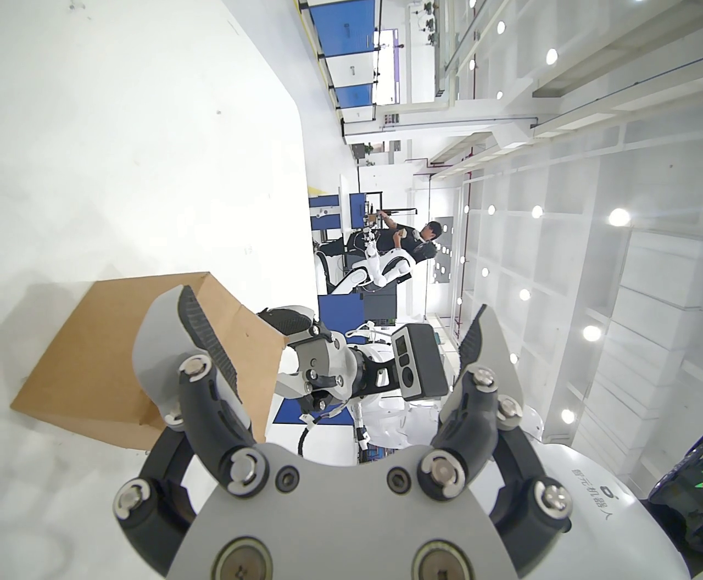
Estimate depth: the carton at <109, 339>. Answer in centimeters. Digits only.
13
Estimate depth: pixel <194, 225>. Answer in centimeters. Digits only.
26
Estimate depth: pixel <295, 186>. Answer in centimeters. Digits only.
61
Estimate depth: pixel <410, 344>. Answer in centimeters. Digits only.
24
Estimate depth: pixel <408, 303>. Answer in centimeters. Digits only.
696
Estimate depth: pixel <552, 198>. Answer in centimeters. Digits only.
423
